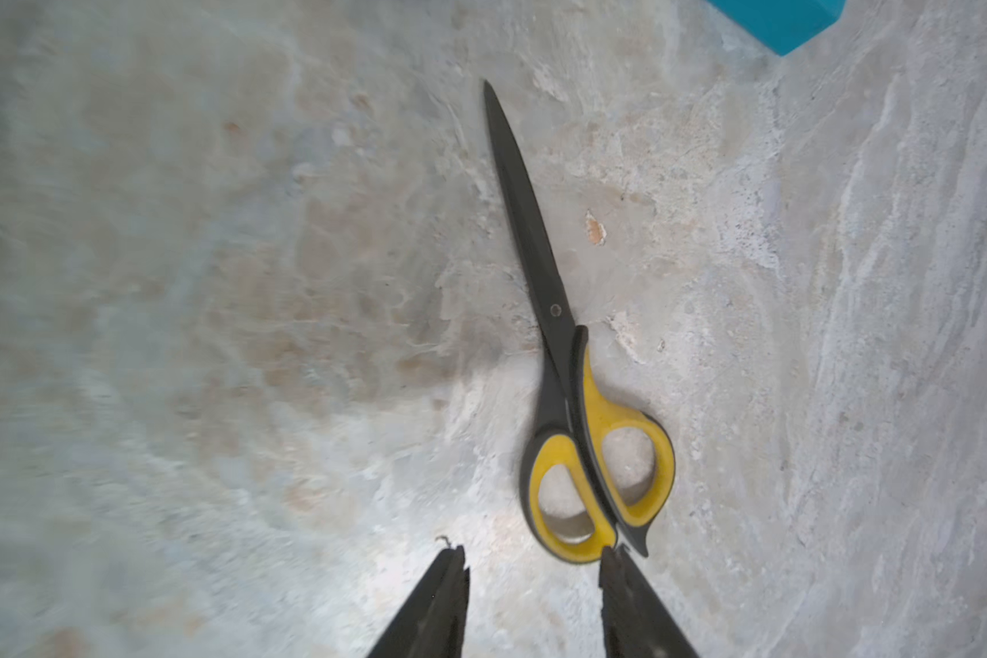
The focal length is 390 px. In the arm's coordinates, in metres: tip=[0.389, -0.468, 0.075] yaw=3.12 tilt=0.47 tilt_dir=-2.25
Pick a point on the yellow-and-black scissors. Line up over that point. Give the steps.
Yellow-and-black scissors: pixel (579, 416)
Spot straight below the gripper: (496, 473)
Error right in the picture ≈ 0.032 m
Error up in the picture ≈ 0.019 m
Picture right, in the arm's axes = (cos(yaw), sin(yaw)) = (cos(3.12), sin(3.12)) = (-1.000, 0.022)
Picture up, in the arm's axes = (-sin(yaw), cos(yaw)) = (-0.022, -1.000)
Move = error right * picture right + error up * picture up = 0.032 * (-1.000, 0.022) + 0.019 * (-0.022, -1.000) = (-0.032, -0.018) m
Goal = tip + move = (0.389, -0.468) + (-0.032, -0.018) = (0.357, -0.486) m
Length of the move = sqrt((-0.032)^2 + (-0.018)^2) = 0.037 m
Already lined up (within 0.02 m)? 0.037 >= 0.02, so no
